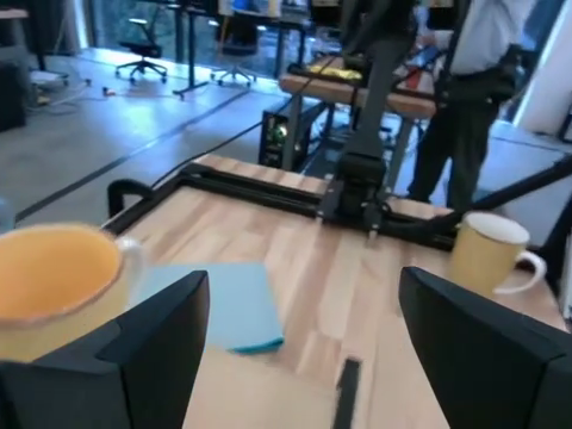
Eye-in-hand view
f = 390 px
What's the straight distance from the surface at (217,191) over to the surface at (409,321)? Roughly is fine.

0.8 m.

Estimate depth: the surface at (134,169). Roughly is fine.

2.5 m.

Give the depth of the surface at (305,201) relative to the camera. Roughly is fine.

0.8 m.

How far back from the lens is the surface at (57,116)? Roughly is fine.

3.2 m.

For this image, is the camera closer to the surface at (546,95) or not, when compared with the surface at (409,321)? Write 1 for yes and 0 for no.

0

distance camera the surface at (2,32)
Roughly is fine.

2.8 m.

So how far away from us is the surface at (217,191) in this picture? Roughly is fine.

0.8 m.

